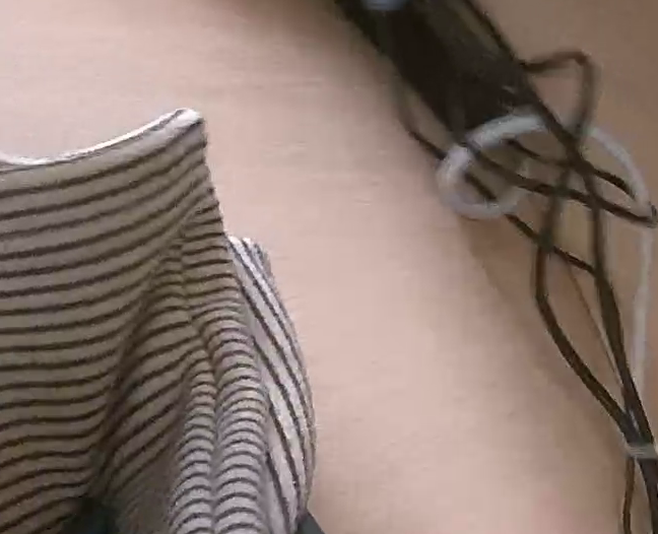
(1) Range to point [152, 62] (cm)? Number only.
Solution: 28.7
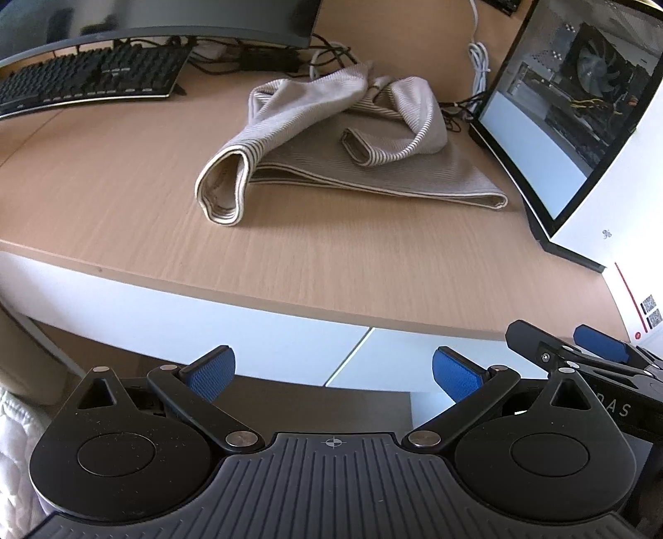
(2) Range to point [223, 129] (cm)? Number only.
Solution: 30.6
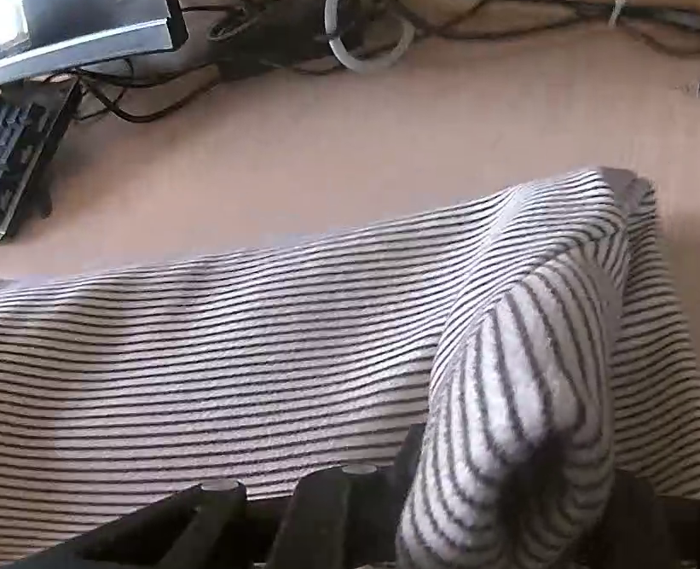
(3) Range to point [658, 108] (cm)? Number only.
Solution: 29.2
